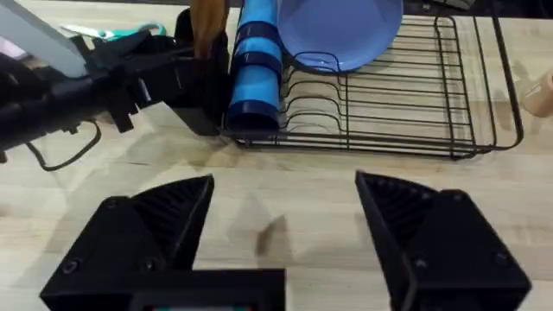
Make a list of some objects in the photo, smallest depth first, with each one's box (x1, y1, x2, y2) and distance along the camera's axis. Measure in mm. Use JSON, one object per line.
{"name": "black utensil holder", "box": [166, 10, 231, 136], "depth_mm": 383}
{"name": "blue cup", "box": [226, 65, 280, 134], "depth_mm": 412}
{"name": "blue cup", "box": [234, 37, 282, 64], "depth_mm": 454}
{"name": "blue plate", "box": [277, 0, 404, 72], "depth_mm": 489}
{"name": "black wire dish rack", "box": [224, 0, 524, 160], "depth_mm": 532}
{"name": "teal scissors", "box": [60, 22, 167, 41], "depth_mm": 570}

